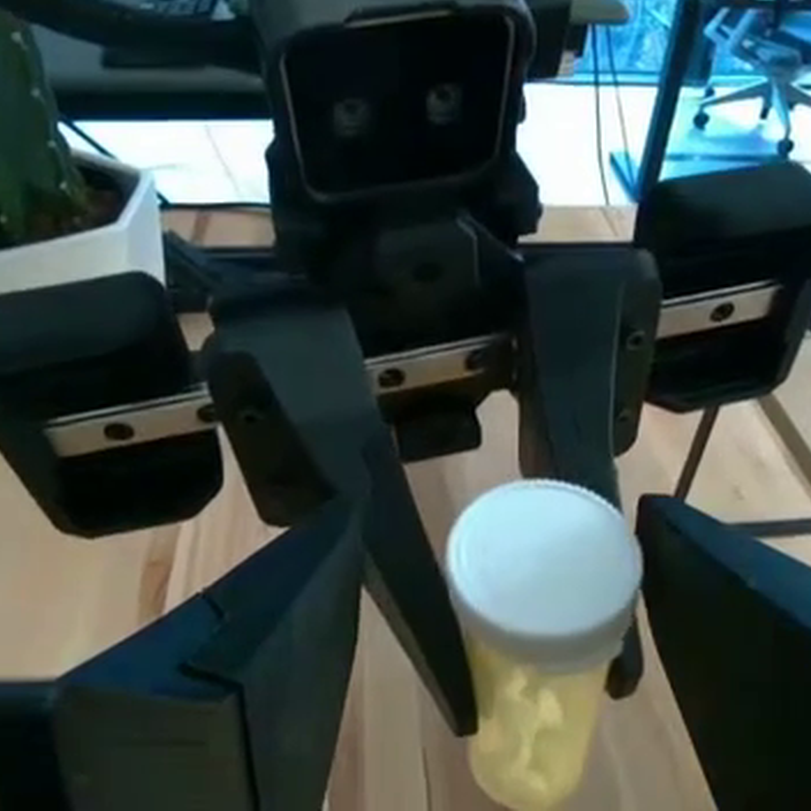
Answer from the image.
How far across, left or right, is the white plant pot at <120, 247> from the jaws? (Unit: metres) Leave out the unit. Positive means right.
-0.203

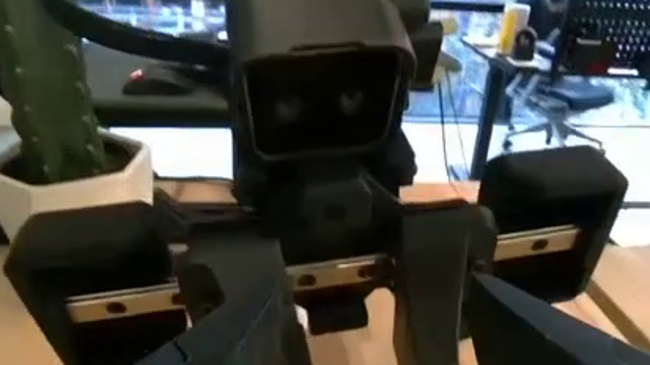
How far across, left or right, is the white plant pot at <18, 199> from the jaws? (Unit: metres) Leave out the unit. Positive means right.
-0.268

